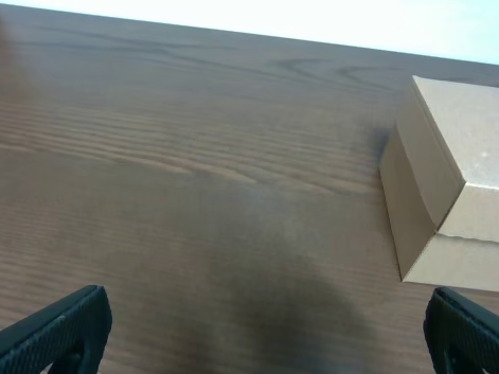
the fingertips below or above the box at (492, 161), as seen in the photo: below
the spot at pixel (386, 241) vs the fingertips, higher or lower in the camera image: higher
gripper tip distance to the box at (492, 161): 7.0 in
